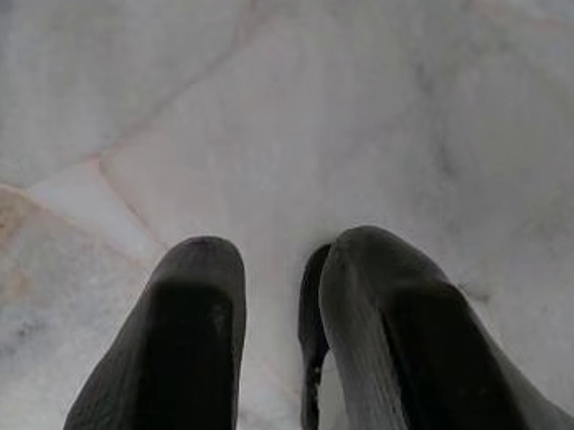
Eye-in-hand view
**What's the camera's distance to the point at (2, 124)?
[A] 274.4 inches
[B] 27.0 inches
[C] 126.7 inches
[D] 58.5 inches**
B

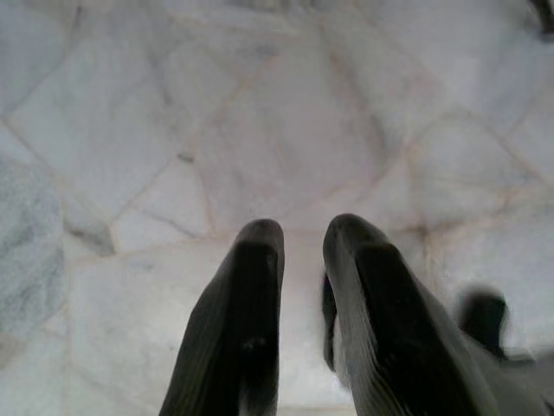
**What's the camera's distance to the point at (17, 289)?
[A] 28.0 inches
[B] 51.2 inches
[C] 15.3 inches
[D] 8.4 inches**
A

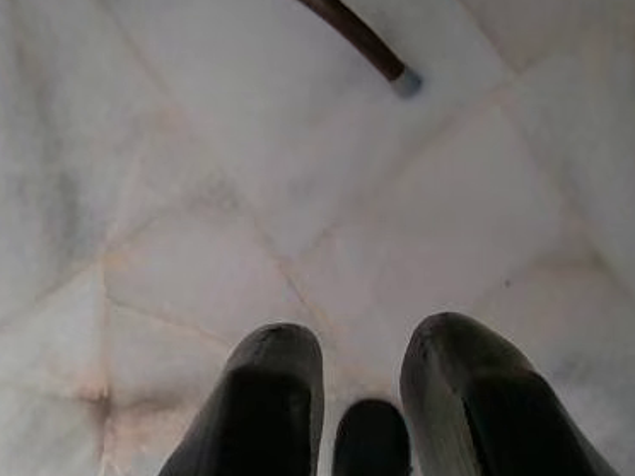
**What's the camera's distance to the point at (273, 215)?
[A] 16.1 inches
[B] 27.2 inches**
B

